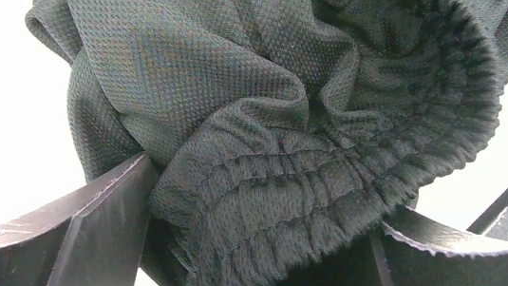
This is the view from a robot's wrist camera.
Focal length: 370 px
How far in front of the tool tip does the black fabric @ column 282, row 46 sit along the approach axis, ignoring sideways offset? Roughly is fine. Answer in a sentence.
Along the tool axis, the black fabric @ column 282, row 46 sits beyond the tool tip by 1 centimeter.
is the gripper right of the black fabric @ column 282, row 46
no
